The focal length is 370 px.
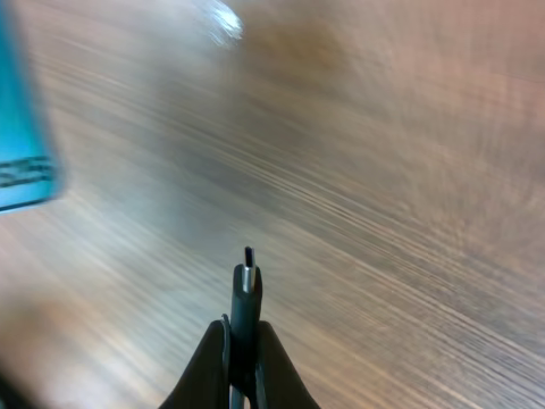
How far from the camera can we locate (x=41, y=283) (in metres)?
0.309

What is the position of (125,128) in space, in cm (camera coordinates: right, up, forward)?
(-10.2, 5.2, 24.7)

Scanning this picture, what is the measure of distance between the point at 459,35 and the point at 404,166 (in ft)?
0.197

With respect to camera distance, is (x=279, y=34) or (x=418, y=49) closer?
(x=418, y=49)

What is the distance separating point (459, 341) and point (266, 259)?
0.340ft

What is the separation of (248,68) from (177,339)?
0.184 meters

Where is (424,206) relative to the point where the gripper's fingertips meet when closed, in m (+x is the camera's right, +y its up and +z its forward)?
(0.079, 0.034, 0.085)

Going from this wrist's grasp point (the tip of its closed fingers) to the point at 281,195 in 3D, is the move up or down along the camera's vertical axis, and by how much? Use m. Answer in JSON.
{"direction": "up", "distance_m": 0.039}

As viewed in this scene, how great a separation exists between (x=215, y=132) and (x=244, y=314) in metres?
0.156

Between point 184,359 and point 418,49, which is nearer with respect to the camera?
point 418,49

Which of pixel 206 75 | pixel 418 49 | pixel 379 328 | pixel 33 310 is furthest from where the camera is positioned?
pixel 33 310

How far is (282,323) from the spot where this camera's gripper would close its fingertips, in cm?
12.8

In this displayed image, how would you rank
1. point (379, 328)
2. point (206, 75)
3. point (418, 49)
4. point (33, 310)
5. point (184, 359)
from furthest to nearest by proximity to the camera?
1. point (33, 310)
2. point (184, 359)
3. point (206, 75)
4. point (379, 328)
5. point (418, 49)

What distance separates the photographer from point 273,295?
0.217 m

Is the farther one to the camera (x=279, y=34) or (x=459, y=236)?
(x=279, y=34)

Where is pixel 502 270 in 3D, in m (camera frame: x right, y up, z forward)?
(0.101, -0.029, 0.170)

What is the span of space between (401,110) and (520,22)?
0.178ft

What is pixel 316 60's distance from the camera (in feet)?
0.625

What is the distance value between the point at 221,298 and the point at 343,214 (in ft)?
0.314

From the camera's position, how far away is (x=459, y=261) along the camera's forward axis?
0.177 m

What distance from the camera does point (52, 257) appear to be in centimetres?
29.8

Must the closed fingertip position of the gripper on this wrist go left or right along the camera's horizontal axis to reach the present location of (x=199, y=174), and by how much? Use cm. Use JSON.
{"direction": "left", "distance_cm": 3.8}

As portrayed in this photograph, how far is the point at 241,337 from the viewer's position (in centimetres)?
8.1

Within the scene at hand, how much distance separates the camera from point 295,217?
0.674 feet

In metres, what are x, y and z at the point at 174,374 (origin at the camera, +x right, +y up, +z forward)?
(-0.070, -0.122, 0.258)

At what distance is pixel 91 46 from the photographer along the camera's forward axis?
0.250 m

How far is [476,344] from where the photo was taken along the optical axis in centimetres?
17.8
